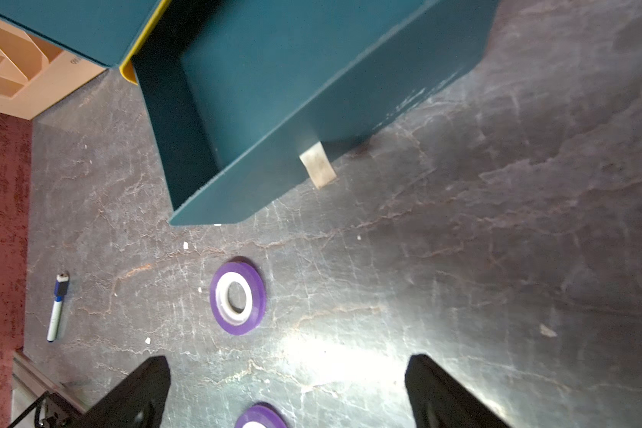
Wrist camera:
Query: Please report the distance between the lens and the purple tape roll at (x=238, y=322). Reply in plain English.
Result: It's roughly 0.208 metres from the lens.
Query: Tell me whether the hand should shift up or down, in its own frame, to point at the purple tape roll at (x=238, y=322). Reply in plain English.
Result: It's down.
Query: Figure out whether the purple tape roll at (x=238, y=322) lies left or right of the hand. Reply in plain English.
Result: Confirmed: left.
